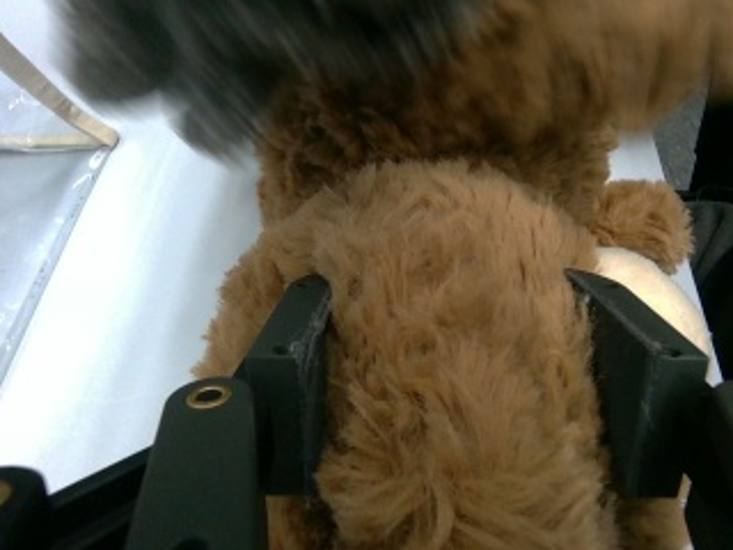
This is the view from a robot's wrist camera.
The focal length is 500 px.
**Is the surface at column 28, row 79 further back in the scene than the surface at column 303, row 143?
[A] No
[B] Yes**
[B] Yes

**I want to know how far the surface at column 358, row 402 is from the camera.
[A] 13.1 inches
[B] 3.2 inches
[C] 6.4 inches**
[B] 3.2 inches

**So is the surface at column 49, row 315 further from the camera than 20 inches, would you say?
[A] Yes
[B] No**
[B] No

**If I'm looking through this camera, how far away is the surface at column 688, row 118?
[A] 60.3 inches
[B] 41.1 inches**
[B] 41.1 inches

